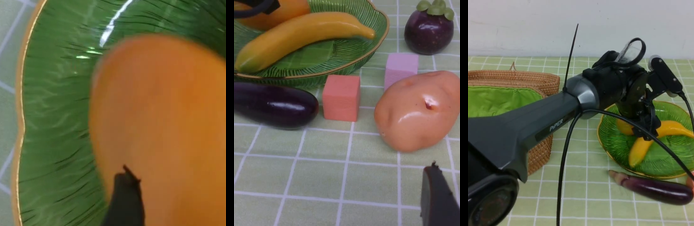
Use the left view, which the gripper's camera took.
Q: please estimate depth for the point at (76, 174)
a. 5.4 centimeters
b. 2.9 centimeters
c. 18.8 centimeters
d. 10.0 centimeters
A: c.
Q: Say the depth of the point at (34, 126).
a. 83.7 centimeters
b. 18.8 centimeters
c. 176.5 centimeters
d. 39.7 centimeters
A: b.
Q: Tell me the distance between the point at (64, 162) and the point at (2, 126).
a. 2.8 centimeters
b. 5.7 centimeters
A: b.
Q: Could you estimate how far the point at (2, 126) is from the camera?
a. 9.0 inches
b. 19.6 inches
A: a.
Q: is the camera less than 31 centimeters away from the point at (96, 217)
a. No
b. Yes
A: b.
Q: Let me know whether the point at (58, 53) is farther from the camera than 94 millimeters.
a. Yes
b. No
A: a.
